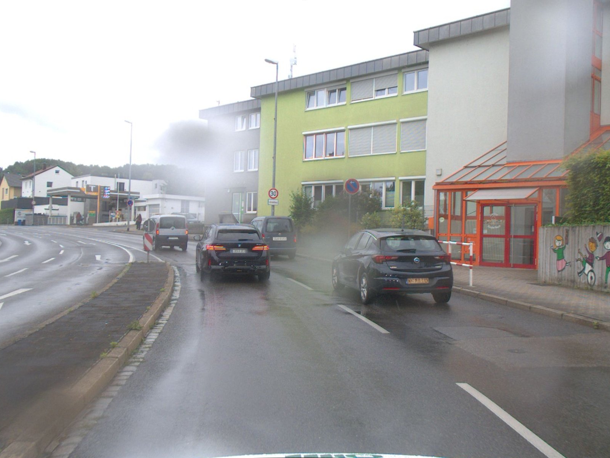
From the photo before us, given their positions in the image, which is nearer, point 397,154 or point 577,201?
point 577,201

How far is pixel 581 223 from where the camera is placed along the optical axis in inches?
584

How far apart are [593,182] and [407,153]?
20.5 meters

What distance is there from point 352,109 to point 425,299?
93.9ft

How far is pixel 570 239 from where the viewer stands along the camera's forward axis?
15192 millimetres

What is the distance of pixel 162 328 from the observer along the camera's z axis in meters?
9.09

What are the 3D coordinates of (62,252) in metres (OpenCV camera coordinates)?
(-11.78, 1.10, 29.87)

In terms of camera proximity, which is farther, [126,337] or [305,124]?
[305,124]

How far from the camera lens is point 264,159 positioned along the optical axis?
44.4m

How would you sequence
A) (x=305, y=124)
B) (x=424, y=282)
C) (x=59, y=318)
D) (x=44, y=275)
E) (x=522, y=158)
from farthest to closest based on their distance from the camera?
(x=305, y=124)
(x=522, y=158)
(x=44, y=275)
(x=424, y=282)
(x=59, y=318)

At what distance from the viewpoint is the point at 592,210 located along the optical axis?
15627 millimetres

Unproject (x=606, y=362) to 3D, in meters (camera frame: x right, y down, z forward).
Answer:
(3.42, 1.44, 7.02)

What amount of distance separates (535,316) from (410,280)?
2.22m

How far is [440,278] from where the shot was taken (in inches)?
452

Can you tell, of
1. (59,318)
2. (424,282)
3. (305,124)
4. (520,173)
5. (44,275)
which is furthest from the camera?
(305,124)

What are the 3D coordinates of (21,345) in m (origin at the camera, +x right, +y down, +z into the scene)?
(-3.29, 1.28, 7.13)

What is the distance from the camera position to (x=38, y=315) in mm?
10441

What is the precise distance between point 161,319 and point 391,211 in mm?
25007

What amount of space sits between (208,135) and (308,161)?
15.3 m

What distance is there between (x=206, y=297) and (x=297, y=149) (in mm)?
30260

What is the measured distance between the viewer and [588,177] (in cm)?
1559

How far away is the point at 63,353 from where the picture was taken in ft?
21.5

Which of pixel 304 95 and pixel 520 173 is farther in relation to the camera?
pixel 304 95
